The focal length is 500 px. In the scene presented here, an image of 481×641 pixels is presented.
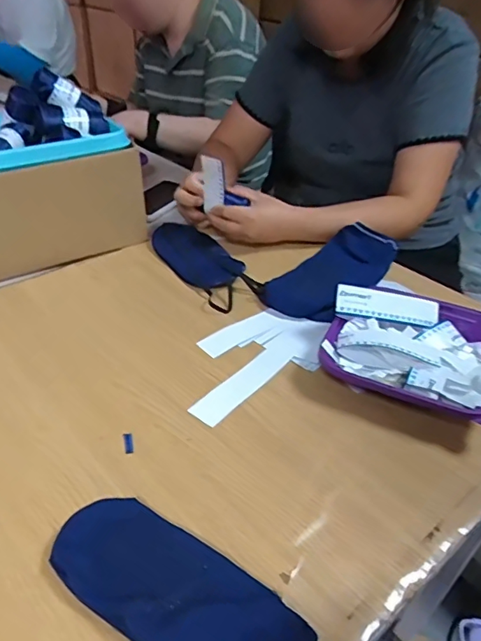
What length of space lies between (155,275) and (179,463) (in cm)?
33.5

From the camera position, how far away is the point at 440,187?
970 mm

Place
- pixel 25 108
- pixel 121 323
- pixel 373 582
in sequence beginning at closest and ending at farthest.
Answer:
pixel 373 582 → pixel 121 323 → pixel 25 108

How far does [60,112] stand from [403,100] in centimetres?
51.1

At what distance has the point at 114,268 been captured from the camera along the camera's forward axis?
0.724 meters

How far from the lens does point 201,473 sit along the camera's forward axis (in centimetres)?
44.8

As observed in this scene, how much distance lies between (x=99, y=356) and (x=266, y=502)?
0.864ft

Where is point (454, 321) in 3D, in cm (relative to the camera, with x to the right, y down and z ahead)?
(25.0, 0.3, 59.9)

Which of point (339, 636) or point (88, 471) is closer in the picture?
point (339, 636)

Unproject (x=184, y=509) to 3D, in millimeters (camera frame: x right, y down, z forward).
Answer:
(-48, 162, 417)

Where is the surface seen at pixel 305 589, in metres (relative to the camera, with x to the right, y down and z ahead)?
(0.049, 0.202, 0.365)

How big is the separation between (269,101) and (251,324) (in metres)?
0.536

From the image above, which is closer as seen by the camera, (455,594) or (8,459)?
(8,459)

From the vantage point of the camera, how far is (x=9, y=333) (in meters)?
0.590

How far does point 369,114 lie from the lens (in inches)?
33.26

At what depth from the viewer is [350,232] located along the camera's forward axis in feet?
2.515

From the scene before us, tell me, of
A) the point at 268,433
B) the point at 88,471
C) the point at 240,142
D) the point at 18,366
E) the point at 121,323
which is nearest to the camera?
the point at 88,471

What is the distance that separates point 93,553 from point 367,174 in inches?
31.19

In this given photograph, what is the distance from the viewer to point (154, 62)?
4.647 ft

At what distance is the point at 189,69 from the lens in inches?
51.62

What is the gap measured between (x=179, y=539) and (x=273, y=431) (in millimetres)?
151

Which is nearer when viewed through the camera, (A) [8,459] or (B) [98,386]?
(A) [8,459]

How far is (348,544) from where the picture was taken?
398mm
